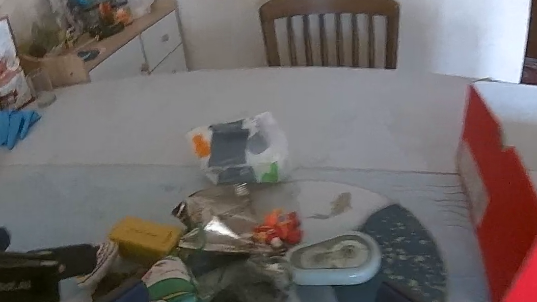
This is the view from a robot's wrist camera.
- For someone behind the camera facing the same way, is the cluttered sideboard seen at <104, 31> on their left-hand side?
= yes
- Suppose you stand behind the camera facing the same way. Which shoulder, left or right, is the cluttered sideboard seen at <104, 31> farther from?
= right
